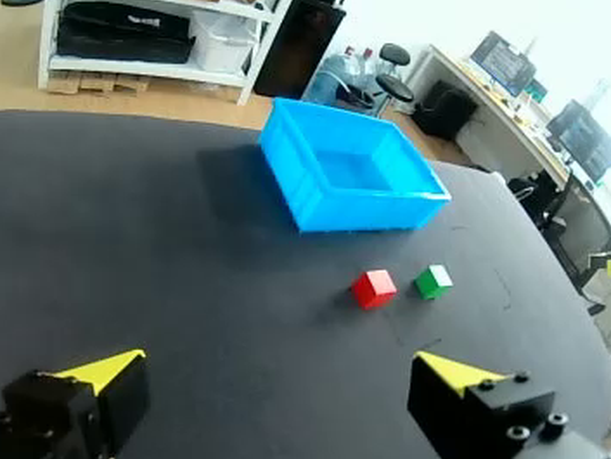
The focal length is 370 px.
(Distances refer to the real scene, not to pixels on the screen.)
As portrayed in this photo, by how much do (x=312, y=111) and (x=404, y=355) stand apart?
325 mm

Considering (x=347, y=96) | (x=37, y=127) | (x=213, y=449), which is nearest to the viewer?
(x=213, y=449)

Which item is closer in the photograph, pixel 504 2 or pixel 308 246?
pixel 308 246

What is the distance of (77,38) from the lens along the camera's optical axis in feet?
4.15

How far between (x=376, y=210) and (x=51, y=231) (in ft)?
1.14

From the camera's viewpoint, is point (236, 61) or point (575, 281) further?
point (236, 61)

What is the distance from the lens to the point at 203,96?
1811mm

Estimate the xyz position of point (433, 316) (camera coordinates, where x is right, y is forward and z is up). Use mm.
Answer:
(156, 414, -104)

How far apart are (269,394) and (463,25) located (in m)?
3.14

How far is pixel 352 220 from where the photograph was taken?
0.43 meters

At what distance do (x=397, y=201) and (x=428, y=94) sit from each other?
2.84 metres

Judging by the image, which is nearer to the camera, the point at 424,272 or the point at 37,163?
the point at 37,163

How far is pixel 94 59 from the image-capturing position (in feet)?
4.54

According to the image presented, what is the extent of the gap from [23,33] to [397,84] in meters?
2.52

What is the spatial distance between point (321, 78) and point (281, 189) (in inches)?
79.00

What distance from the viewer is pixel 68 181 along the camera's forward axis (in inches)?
11.88

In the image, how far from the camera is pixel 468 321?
441 millimetres

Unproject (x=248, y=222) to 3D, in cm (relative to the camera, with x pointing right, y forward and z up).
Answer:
(-6.0, 38.0, 0.7)

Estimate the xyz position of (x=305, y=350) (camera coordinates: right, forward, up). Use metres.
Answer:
(0.001, 0.309, -0.107)

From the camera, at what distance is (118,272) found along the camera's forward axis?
273mm

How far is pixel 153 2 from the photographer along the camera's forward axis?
1532 mm

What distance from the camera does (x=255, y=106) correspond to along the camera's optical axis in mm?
1985

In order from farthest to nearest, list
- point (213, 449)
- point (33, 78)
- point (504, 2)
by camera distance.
point (504, 2) → point (33, 78) → point (213, 449)
